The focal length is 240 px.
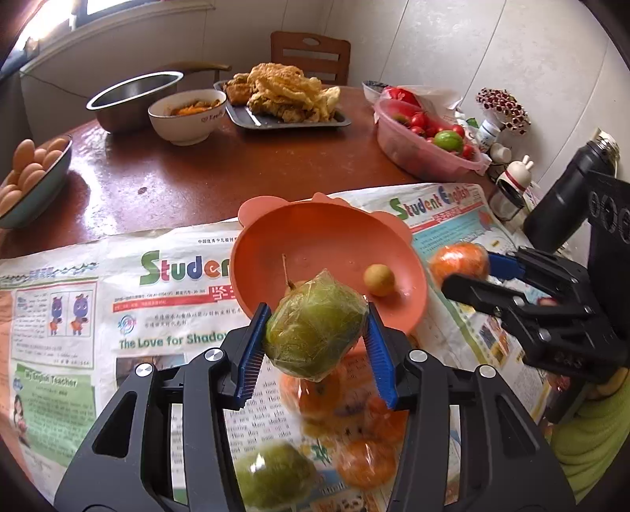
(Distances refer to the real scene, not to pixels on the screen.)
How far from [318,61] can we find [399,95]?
0.762m

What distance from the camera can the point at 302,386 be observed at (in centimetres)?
11.7

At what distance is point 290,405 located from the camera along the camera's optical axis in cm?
11.7

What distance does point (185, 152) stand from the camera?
0.272 metres

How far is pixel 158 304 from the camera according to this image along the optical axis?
0.152 metres

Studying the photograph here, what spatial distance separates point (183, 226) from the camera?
204mm

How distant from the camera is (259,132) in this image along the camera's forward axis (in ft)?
1.087

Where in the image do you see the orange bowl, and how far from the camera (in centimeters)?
[315, 240], 21.8 centimeters

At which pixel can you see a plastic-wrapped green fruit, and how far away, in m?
[315, 329], 0.089 m

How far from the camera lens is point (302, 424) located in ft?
0.428

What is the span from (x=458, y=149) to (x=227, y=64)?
1.096 m

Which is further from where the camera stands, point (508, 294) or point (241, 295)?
point (241, 295)

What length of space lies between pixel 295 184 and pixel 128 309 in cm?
21.5

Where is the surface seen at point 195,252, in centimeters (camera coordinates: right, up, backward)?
(-9.8, 0.0, -18.4)

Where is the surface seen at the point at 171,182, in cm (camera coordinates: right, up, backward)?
(-16.4, 8.0, -23.5)

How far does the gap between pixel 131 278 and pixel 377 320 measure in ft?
0.603

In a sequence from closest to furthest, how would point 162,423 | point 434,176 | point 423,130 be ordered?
point 162,423 < point 434,176 < point 423,130

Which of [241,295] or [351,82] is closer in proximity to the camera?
[241,295]

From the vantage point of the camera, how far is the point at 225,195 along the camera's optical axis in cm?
23.9
